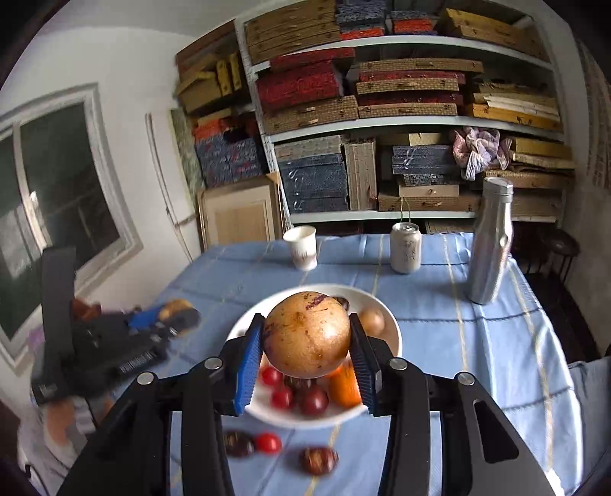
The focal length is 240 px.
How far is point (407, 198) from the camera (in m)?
1.169
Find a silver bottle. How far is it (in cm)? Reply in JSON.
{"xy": [493, 236], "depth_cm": 27.3}
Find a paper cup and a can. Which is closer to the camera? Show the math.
Paper cup: at (300, 238), depth ≈ 49.6 cm
Can: at (406, 238), depth ≈ 41.2 cm
Comparison: 41.2 < 49.6
Closer to the camera: can
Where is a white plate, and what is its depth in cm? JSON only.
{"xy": [259, 407], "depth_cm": 24.6}
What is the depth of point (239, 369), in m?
0.081
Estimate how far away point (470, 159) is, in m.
0.858
